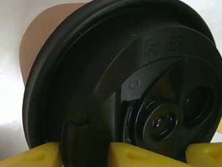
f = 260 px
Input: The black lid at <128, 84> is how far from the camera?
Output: Around 8.7 cm.
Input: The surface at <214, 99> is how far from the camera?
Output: Around 11.5 cm.
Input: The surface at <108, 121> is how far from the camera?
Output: Around 8.7 cm.
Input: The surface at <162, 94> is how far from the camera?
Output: Around 9.5 cm.
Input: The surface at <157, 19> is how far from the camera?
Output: Around 9.4 cm.
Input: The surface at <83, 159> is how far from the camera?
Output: Around 8.8 cm.
